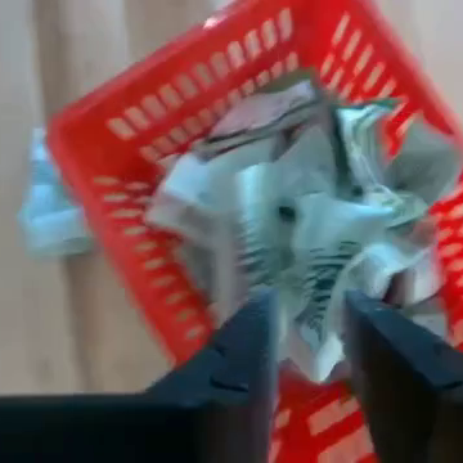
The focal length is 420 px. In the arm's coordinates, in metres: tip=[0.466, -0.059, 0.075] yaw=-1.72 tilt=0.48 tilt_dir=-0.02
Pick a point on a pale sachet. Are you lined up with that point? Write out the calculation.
Pale sachet: at (308, 346)
Going straight down, the gripper lands at: (313, 300)
Gap right in the picture ≈ -0.002 m
Gap up in the picture ≈ -0.014 m
Picture right, in the arm's axes = (cos(yaw), sin(yaw)) = (cos(-1.72), sin(-1.72)) = (-0.149, -0.989)
Picture up, in the arm's axes = (-sin(yaw), cos(yaw)) = (0.989, -0.149)
Move = gap right × picture right + gap up × picture up = -0.002 × (-0.149, -0.989) + (-0.014) × (0.989, -0.149) = (-0.014, 0.004) m
Goal = tip + move = (0.466, -0.059) + (-0.014, 0.004) = (0.452, -0.055) m
Distance to move = √((-0.014)² + 0.004²) = 0.015 m
Lined up (within 0.02 m)? 0.015 < 0.02, so yes
